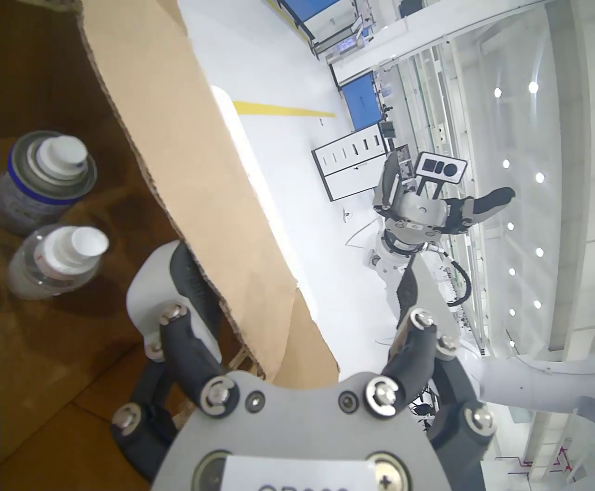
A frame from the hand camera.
the point at <323, 322> distance from viewpoint: 2.1 metres.
the white cap seen at <56, 265> range from camera: 0.1 metres.
nearer of the point at <483, 78> and the point at <286, 9>: The point at <286, 9>.
estimated depth of the point at <453, 49>: 4.3 metres.
